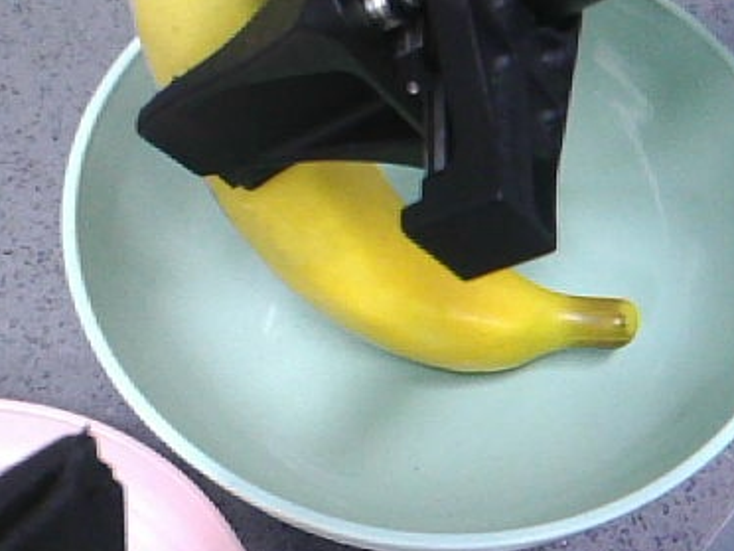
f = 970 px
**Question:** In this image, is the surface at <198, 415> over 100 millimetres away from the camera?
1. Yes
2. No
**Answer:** 1

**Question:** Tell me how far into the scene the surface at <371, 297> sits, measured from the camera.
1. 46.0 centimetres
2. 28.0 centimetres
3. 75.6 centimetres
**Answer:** 2

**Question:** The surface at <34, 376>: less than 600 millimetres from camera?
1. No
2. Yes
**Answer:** 2

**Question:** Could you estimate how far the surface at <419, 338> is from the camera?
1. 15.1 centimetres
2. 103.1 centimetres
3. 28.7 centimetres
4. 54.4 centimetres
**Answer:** 3

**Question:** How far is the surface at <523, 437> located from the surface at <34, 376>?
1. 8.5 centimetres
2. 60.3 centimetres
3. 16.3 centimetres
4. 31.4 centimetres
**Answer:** 3

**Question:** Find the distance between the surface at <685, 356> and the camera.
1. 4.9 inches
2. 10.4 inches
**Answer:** 2

